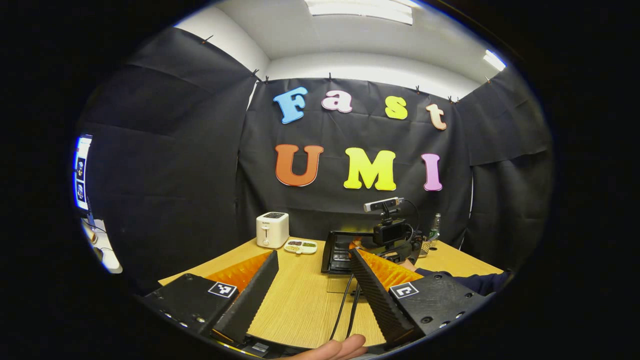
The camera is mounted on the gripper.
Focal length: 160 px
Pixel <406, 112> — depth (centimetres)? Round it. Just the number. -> 97
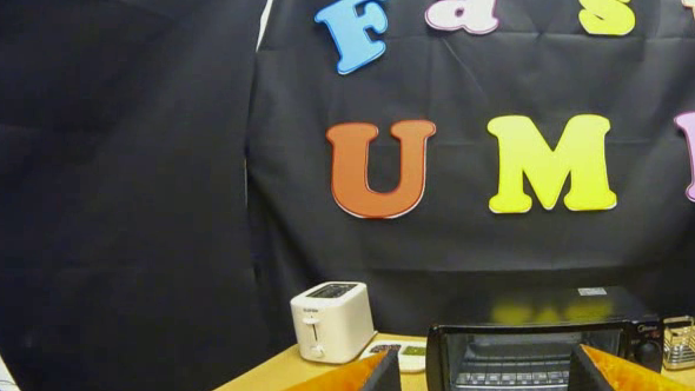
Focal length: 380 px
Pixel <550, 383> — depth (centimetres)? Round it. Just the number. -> 43
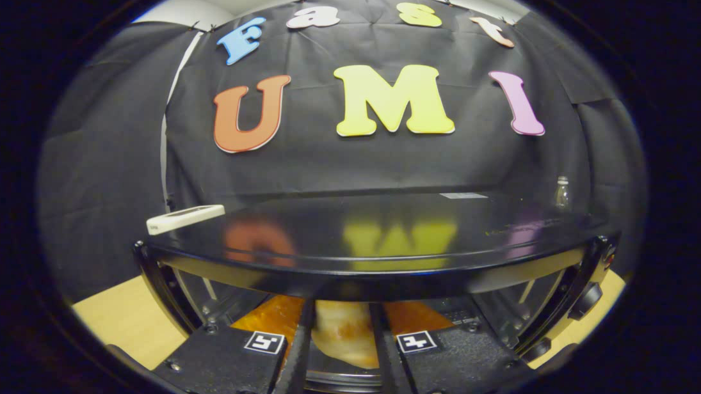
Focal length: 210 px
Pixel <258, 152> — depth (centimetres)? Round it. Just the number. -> 59
